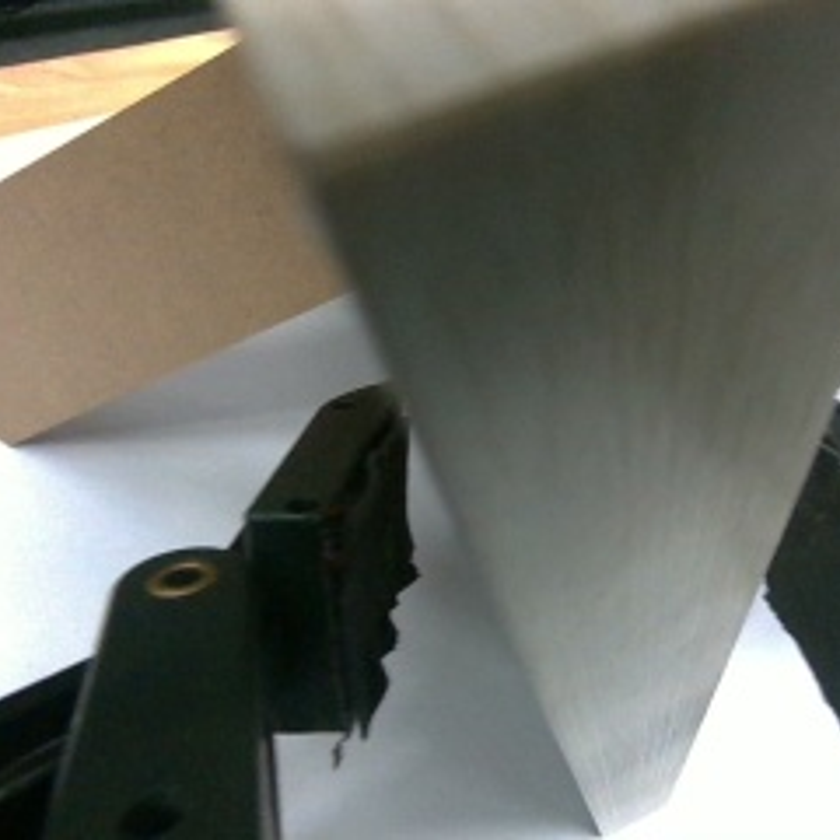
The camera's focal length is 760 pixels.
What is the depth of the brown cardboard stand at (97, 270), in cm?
16.7
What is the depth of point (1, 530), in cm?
21.0
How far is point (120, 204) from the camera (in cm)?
16.5
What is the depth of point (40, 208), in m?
0.173
